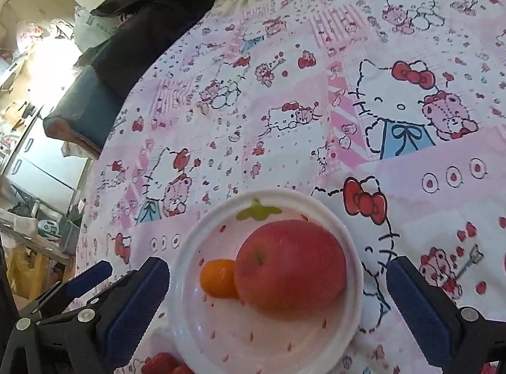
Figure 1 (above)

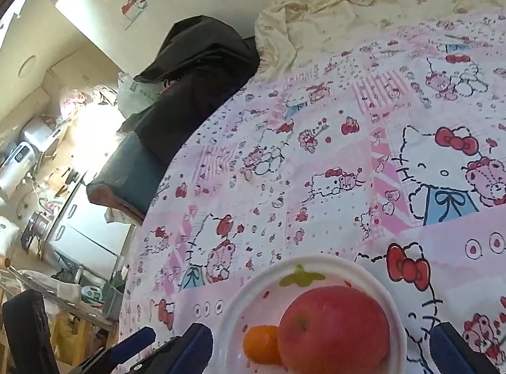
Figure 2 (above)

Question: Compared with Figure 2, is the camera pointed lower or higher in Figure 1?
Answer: lower

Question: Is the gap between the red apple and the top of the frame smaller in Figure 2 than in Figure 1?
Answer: no

